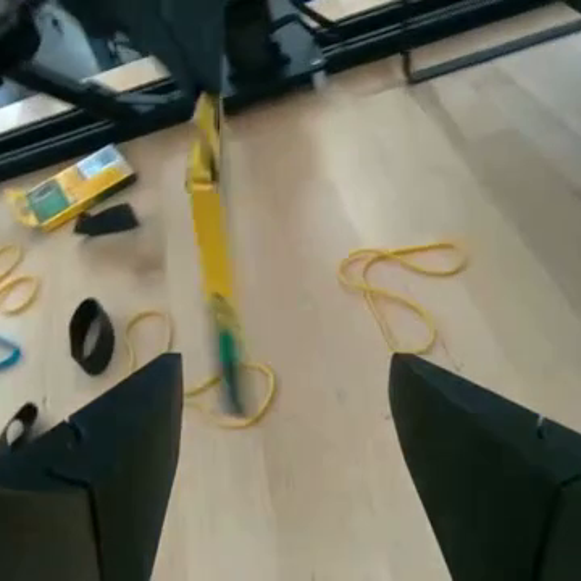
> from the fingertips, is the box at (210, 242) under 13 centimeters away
yes
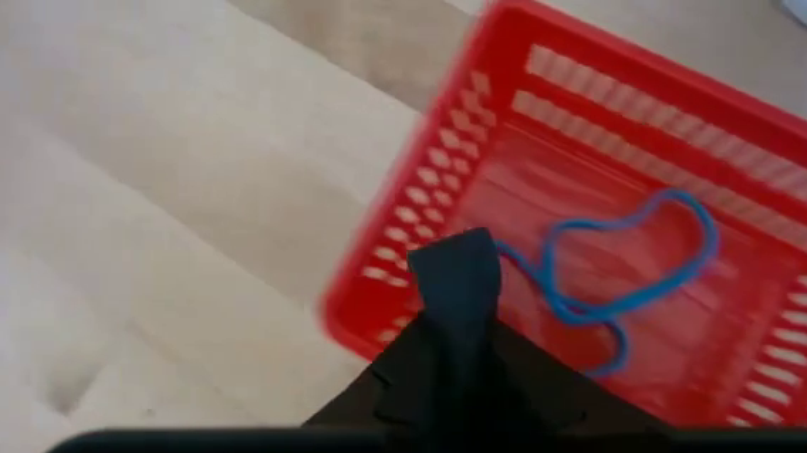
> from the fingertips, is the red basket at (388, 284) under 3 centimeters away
no
